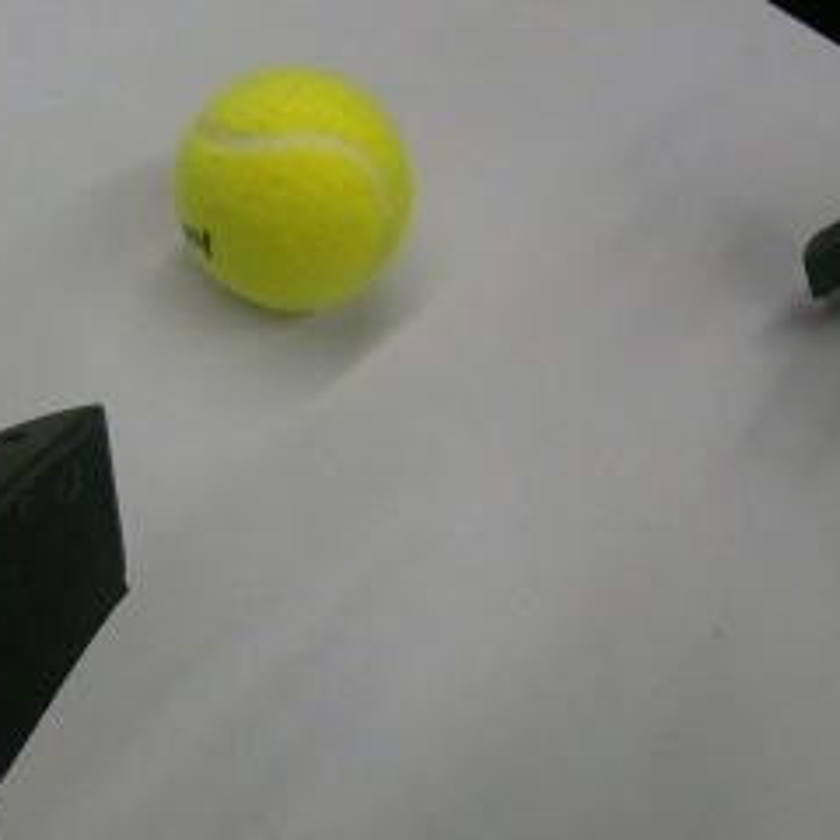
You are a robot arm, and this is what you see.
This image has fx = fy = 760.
The z-distance from the camera to the tennis ball seen at <292, 166> is 186 mm.
The physical width of the tennis ball seen at <292, 166> comes out to 61 mm.
